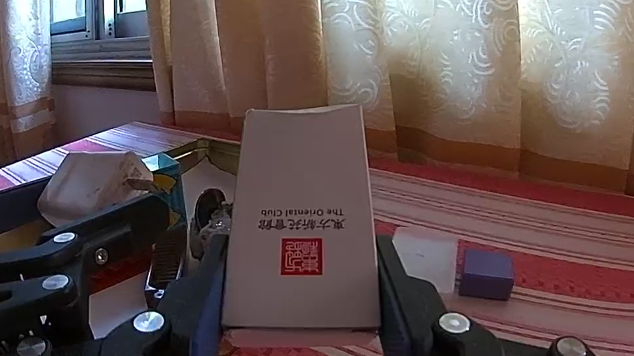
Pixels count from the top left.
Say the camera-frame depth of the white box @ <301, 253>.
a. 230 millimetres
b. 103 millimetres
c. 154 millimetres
b
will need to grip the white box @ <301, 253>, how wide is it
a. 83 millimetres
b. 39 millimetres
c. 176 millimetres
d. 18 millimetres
b
